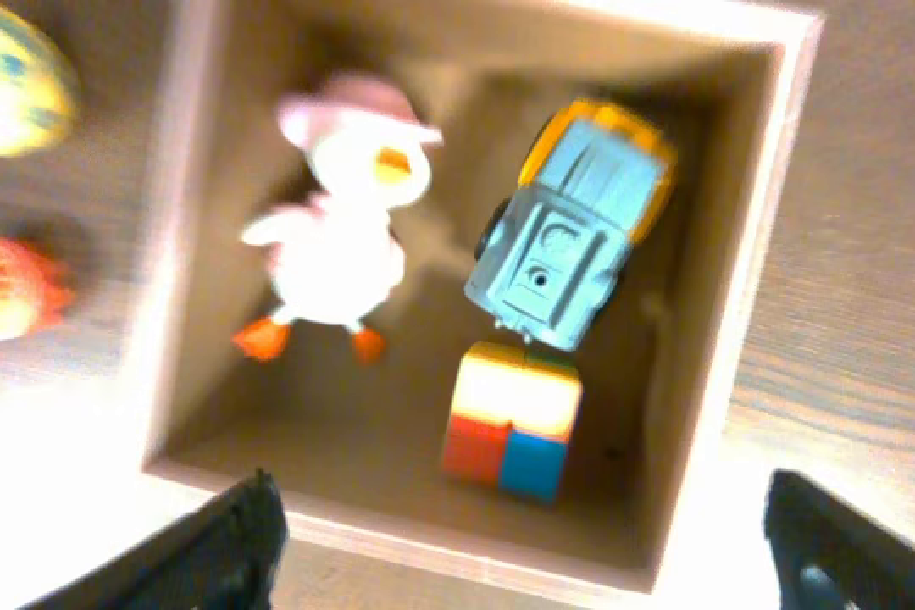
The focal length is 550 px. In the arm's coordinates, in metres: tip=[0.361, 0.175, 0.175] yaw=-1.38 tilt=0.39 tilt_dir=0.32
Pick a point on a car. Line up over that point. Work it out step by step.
Car: at (570, 226)
Going straight down, the gripper lands at: (528, 375)
Gap right in the image ≈ 0.015 m
Gap up in the image ≈ 0.057 m
Image right, in the arm's axes = (cos(yaw), sin(yaw)) = (cos(-1.38), sin(-1.38)) = (0.190, -0.982)
Image up, in the arm's axes = (-sin(yaw), cos(yaw)) = (0.982, 0.190)
Move = gap right × image right + gap up × image up = 0.015 × (0.190, -0.982) + 0.057 × (0.982, 0.190) = (0.059, -0.004) m
Goal = tip + move = (0.361, 0.175) + (0.059, -0.004) = (0.420, 0.171) m
Length of the move = √(0.059² + (-0.004)²) = 0.059 m
Lined up already (within 0.02 m)? 0.059 ≥ 0.02, so no
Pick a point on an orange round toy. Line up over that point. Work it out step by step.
Orange round toy: at (19, 299)
Going straight down, the gripper lands at: (528, 375)
Gap right in the image ≈ -0.255 m
Gap up in the image ≈ 0.027 m
Image right, in the arm's axes = (cos(yaw), sin(yaw)) = (cos(-1.38), sin(-1.38)) = (0.190, -0.982)
Image up, in the arm's axes = (-sin(yaw), cos(yaw)) = (0.982, 0.190)
Move = gap right × image right + gap up × image up = -0.255 × (0.190, -0.982) + 0.027 × (0.982, 0.190) = (-0.022, 0.256) m
Goal = tip + move = (0.361, 0.175) + (-0.022, 0.256) = (0.339, 0.431) m
Length of the move = √((-0.022)² + 0.256²) = 0.257 m
Lined up already (within 0.02 m)? 0.257 ≥ 0.02, so no
